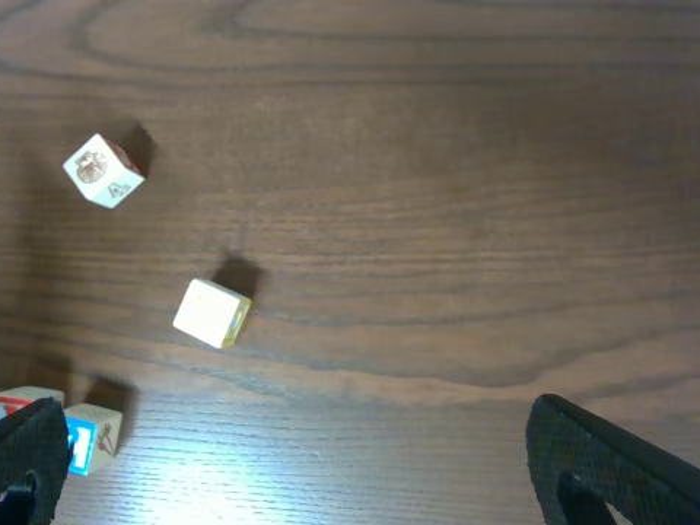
For the fingers to point straight at the white block located at [101, 169], how much horizontal and vertical travel is needed?
Move 0.115 m left and 0.003 m up to align with the white block located at [101, 169].
Distance of the blue-lettered block located at [95, 422] from the gripper fingertips?
Looks like 0.215 m.
how far ahead along the gripper direction is the white block located at [101, 169]
0.208 m ahead.
